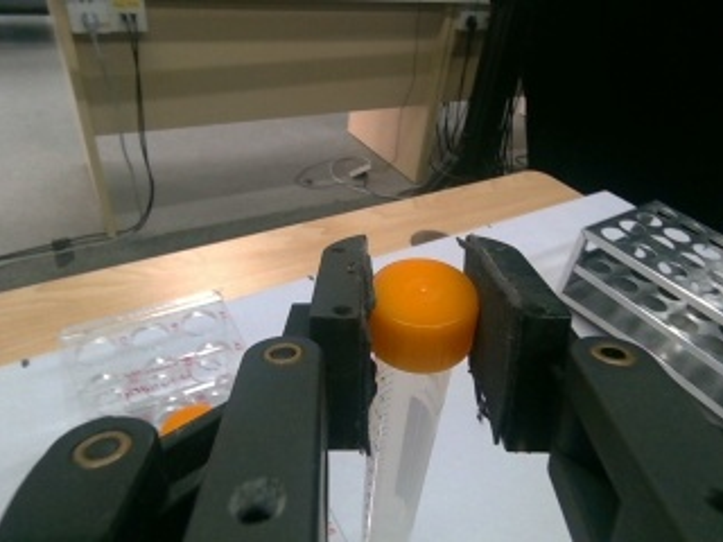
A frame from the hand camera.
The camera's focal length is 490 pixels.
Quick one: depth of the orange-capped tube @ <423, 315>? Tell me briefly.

Roughly 0.09 m.

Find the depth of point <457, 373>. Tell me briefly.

It's roughly 0.33 m from the lens.

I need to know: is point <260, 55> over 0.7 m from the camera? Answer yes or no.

Yes

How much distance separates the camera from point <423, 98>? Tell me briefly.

Close to 1.75 m.

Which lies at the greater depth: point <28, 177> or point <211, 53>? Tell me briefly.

Point <28, 177> sits farther back.

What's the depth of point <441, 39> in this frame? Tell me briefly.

Estimated at 1.65 m.

